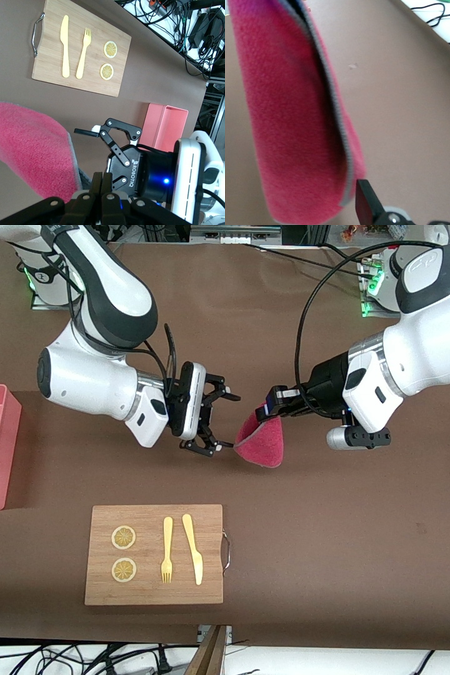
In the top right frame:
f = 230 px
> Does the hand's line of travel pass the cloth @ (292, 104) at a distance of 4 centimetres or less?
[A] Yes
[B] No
[B]
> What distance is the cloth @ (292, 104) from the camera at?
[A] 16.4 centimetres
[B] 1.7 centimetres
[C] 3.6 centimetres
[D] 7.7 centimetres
[A]
